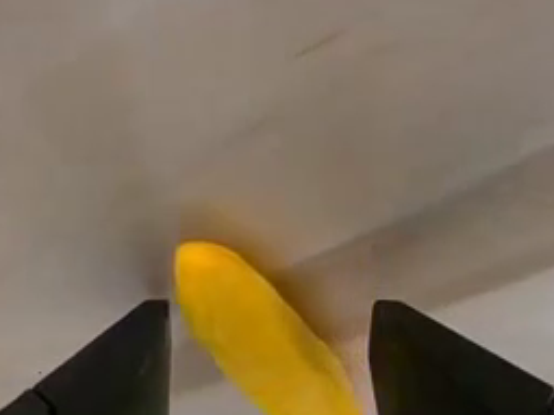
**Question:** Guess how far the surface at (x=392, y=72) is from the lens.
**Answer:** 89mm

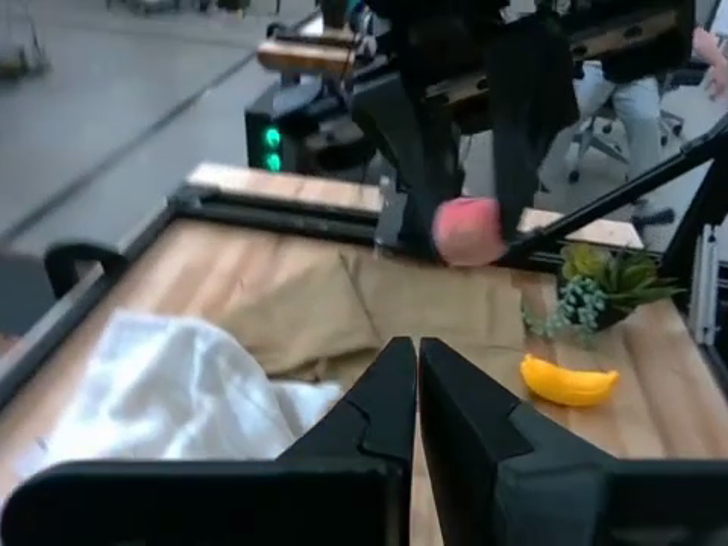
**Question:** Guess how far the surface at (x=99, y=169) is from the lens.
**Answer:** 2862mm

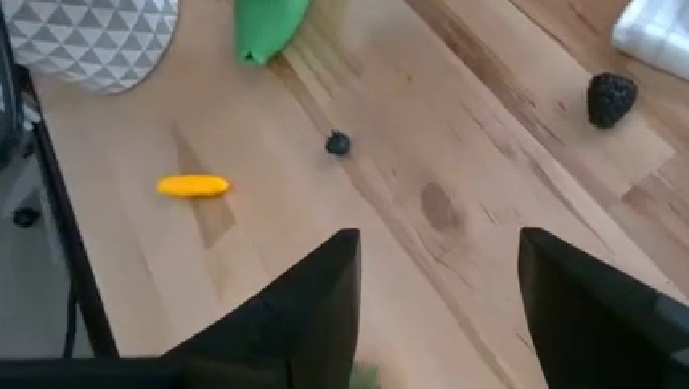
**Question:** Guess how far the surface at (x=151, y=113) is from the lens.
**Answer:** 436mm

